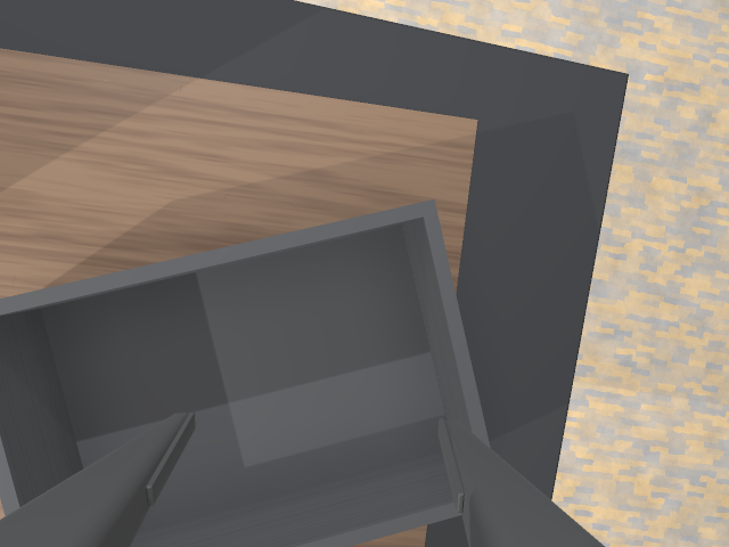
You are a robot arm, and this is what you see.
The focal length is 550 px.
gripper-frame vertical shift to the point at (48, 42) - up: 0.122 metres
the bin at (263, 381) approach depth from fingertips - 0.155 metres
hand lateral shift for the bin - left: 0.045 metres
the point at (58, 269) left-right relation to gripper - left
wrist-cam fingertip alignment to the point at (270, 135) - left: 0.040 metres and up: 0.073 metres
the point at (48, 42) L/R of the gripper - left
